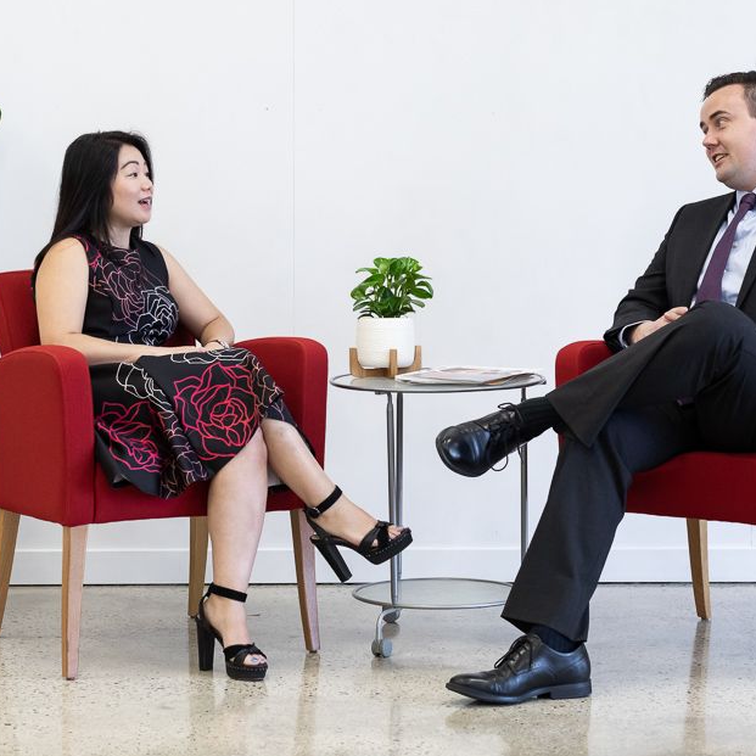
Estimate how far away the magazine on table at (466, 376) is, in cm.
302.3
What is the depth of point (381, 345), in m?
3.08
